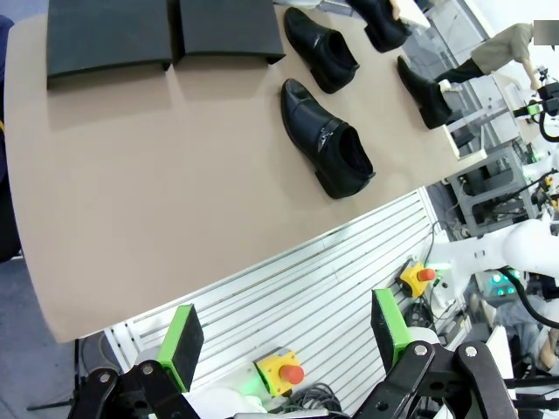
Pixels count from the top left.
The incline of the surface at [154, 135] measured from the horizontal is 0°.
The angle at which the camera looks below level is 56°.
